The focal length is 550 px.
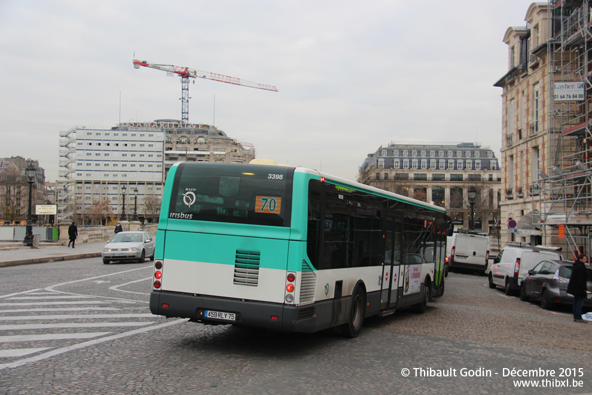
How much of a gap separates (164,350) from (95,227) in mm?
45844

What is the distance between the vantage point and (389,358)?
25.8ft

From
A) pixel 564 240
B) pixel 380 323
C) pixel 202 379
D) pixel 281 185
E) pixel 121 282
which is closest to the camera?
pixel 202 379

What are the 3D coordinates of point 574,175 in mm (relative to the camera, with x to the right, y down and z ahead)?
(13297, -1040, 26422)

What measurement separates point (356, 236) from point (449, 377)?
2980 millimetres

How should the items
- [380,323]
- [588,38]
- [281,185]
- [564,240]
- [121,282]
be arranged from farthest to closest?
[564,240], [588,38], [121,282], [380,323], [281,185]

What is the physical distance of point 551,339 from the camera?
33.6ft

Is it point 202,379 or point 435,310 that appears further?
point 435,310

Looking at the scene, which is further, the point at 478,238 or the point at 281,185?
the point at 478,238

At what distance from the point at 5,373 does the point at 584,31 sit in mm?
27938

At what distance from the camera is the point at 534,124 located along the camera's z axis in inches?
1454

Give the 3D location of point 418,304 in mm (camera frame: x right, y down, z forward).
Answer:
(2981, 2604, 13445)

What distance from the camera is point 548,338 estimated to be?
10.4 meters

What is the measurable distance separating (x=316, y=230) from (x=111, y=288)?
968 centimetres

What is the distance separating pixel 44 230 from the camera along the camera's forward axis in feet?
143

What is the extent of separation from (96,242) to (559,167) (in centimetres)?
3524

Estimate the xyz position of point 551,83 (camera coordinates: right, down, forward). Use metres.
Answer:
(14.87, -6.64, 32.31)

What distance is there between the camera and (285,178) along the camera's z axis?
305 inches

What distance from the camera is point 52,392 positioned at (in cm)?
557

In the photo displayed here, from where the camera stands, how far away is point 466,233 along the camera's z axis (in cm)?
3123

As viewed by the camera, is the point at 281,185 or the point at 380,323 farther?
the point at 380,323

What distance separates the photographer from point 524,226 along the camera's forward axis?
33.3m

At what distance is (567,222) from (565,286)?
33.6ft
